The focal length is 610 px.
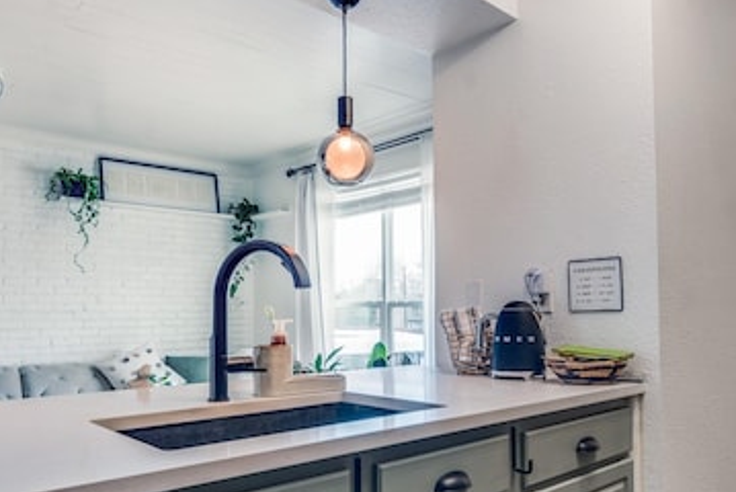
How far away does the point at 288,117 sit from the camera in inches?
170

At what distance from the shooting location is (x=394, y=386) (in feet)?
5.79

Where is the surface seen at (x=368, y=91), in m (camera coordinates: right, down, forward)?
(0.01, -0.93, 3.81)

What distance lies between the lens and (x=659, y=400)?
1.74 meters

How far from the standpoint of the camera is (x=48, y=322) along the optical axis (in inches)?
177

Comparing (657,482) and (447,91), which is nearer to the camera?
(657,482)

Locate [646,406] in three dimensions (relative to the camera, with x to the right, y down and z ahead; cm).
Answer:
(83, 48, 175)

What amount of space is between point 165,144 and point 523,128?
11.4 ft

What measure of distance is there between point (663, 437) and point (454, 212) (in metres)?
1.11

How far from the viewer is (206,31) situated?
3.02 metres

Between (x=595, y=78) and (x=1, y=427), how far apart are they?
6.08 ft

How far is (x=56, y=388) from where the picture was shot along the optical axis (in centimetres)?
418

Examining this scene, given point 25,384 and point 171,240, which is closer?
point 25,384

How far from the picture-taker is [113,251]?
487cm

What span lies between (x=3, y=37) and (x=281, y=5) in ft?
4.52

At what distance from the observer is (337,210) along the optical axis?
16.4ft

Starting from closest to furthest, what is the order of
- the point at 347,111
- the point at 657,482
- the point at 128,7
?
the point at 657,482, the point at 347,111, the point at 128,7

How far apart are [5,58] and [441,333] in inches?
105

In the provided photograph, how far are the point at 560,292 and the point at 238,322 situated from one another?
13.3ft

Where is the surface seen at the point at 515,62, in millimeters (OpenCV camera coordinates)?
(535, -653, 2231)

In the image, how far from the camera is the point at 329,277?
4924 mm

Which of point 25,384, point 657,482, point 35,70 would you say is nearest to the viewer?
point 657,482

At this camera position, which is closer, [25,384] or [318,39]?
[318,39]
